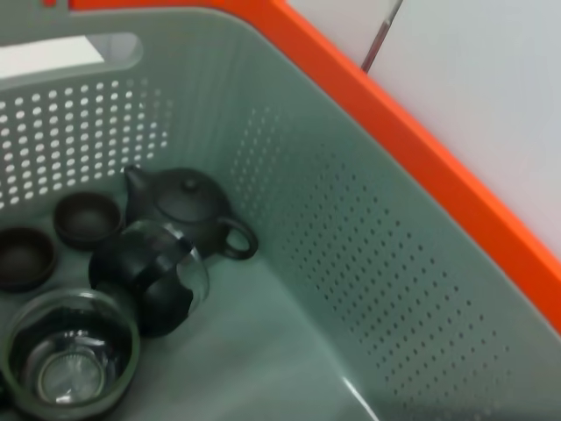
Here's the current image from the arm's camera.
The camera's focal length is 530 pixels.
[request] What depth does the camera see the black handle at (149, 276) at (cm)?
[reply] approx. 32.2 cm
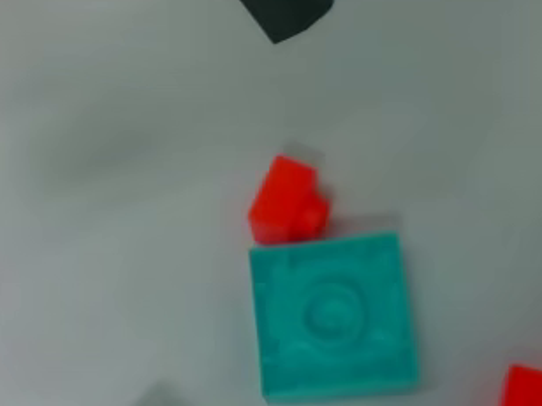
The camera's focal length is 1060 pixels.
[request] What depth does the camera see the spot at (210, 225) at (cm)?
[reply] approx. 23.5 cm
